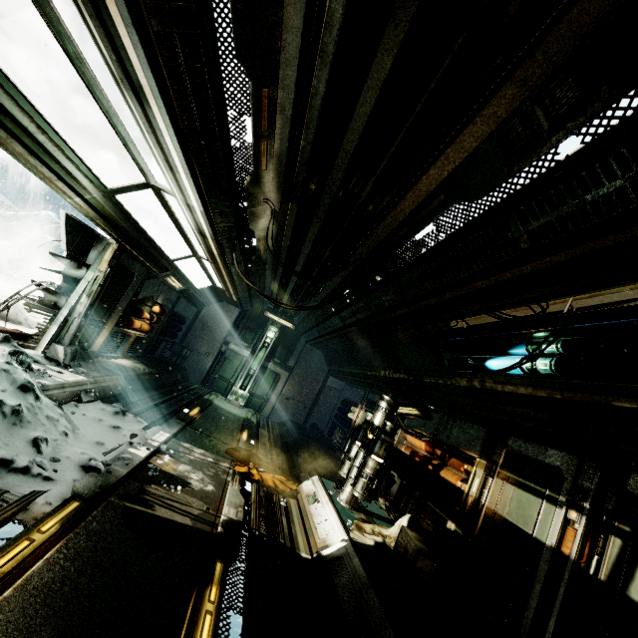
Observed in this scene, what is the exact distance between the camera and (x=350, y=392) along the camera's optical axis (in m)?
14.7

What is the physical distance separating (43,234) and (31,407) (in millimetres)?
19699

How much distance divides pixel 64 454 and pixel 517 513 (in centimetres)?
636

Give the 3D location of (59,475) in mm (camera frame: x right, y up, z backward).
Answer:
(-3099, -1862, -3807)

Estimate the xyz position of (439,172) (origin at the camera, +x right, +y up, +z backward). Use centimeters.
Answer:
(118, 144, -314)

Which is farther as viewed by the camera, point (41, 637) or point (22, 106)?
point (22, 106)

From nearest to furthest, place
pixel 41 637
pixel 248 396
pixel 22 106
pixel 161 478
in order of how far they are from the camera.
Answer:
pixel 41 637, pixel 22 106, pixel 161 478, pixel 248 396

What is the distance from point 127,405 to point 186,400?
11.1 feet

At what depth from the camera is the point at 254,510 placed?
539cm

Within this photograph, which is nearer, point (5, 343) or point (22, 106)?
point (22, 106)

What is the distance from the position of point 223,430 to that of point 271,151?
316 inches

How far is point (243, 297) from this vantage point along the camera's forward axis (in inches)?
504

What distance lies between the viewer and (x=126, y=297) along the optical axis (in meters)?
7.98

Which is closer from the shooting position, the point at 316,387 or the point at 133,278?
the point at 133,278

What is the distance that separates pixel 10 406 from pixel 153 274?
601 cm

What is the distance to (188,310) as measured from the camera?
13984 millimetres

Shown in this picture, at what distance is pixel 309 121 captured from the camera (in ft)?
12.0

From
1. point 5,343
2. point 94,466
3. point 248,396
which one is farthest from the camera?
point 248,396

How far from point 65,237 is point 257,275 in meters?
4.72

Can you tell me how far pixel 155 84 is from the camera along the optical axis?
2.85 m

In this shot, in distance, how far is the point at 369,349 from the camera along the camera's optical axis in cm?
923

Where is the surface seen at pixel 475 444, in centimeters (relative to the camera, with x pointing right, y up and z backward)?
(298, -239, -609)

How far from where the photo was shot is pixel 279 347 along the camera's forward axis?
625 inches
